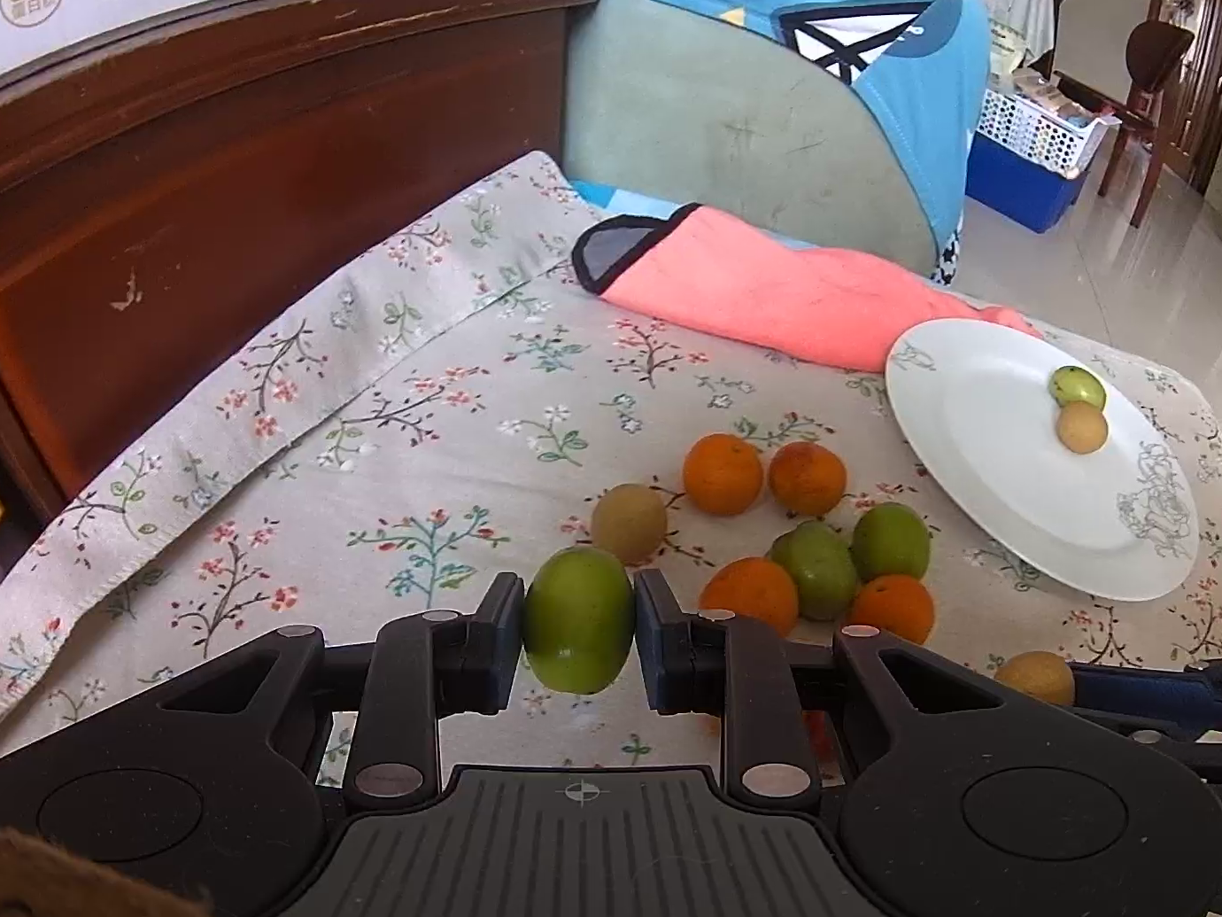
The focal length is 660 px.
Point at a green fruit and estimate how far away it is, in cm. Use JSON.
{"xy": [581, 593], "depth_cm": 13.7}
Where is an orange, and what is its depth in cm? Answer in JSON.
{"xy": [723, 473], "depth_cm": 24.2}
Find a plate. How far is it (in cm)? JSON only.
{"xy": [1107, 521], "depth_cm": 25.1}
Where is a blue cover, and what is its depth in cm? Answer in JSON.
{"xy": [891, 21], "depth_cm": 35.1}
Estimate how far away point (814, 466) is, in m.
0.240
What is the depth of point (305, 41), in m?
0.231
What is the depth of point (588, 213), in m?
0.454
